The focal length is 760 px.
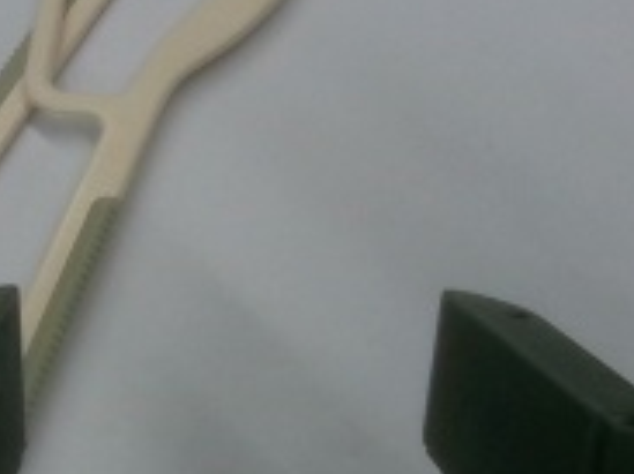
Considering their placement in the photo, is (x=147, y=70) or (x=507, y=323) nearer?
(x=507, y=323)

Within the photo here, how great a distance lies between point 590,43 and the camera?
0.222 m

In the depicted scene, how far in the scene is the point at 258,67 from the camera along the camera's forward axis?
0.667 ft

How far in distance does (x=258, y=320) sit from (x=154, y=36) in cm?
8.4

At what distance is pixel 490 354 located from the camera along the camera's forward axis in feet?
0.304

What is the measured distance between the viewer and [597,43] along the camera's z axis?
0.222 metres

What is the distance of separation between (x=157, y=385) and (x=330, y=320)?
1.68 inches

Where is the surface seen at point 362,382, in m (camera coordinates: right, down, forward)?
(0.009, 0.033, 0.173)

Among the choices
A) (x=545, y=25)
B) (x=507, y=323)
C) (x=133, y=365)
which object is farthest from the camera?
(x=545, y=25)

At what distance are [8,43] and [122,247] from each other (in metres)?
0.069

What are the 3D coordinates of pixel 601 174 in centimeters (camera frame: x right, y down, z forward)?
(6.8, -1.5, 20.5)

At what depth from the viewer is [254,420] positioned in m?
0.165

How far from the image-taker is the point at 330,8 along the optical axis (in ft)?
0.704

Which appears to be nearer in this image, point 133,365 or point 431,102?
point 133,365

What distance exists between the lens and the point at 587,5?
0.227 metres

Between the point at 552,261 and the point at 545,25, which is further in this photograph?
the point at 545,25

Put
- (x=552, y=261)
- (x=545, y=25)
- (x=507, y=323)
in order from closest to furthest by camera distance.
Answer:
1. (x=507, y=323)
2. (x=552, y=261)
3. (x=545, y=25)

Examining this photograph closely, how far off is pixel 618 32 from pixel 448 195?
71mm

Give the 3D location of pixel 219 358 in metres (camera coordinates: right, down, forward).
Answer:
(-0.022, 0.028, 0.169)

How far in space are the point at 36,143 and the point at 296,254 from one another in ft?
0.234

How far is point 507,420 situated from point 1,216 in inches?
5.21

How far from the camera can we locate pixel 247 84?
0.200 metres

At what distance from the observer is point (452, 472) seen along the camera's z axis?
99 millimetres
